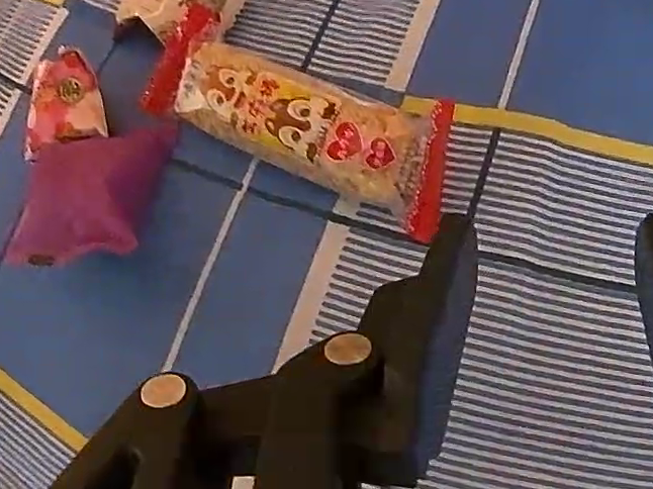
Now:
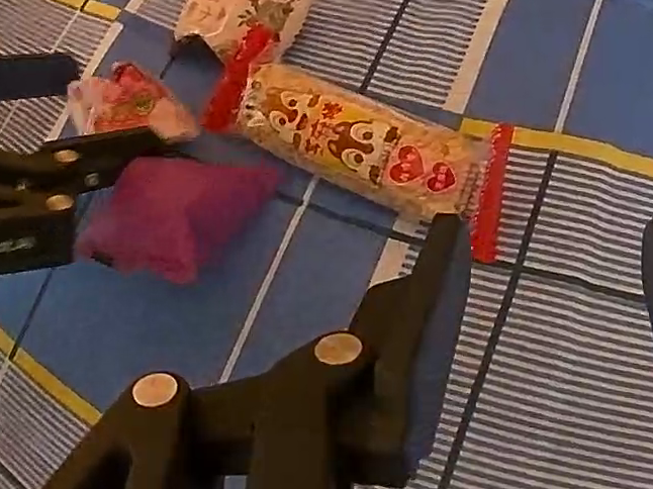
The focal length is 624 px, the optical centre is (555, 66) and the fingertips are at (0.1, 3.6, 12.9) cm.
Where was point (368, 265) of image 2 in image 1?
[307, 249]
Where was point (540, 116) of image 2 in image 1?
[483, 92]
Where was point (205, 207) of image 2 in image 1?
[140, 190]
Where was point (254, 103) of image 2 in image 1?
[192, 82]
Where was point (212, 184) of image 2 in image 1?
[148, 166]
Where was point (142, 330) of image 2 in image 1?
[83, 321]
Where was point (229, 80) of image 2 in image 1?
[169, 60]
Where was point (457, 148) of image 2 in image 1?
[396, 123]
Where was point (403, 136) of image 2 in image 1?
[341, 113]
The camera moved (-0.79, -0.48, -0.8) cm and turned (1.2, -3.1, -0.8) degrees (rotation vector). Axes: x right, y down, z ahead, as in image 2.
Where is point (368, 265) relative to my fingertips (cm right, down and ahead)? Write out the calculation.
In image 1: (307, 249)
Lens distortion: too large to triangulate
Depth by eye ≈ 19.3 cm
Right of the camera ≈ -6.2 cm
Down from the camera ≈ 6.6 cm
From the fingertips = (right, down, depth) - fingertips = (-6.2, 6.6, 19.3) - (0.1, 3.6, 12.9) = (-6.3, 3.0, 6.4) cm
Between the fingers? no
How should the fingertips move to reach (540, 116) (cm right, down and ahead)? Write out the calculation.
In image 1: (483, 92)
Lens distortion: small
With the camera's turn undone = (483, 92) rotated by (-1.2, 3.1, 0.8) degrees = (517, 104)
Disparity in x = 517 - 540 = -23 px
Pixels from centre = 517 - 555 = -38 px
Depth = (focal length * move right - pixels from centre * move ahead) / disparity = (624 * (-0.79) - (-38) * (-0.8)) / (-23) = (-492.96 - 30.4) / (-23) = -523.36 / (-23) = 22.8 cm
Right of the camera = (x - centre x) * depth / focal length = (540 - 555) * 22.8 / 624 = -0.5 cm
Down from the camera = (y - centre y) * depth / focal length = (116 - 66) * 22.8 / 624 = 1.8 cm
From the fingertips = (right, down, depth) - fingertips = (-0.5, 1.8, 22.8) - (0.1, 3.6, 12.9) = (-0.6, -1.8, 9.9) cm
Between the fingers? no
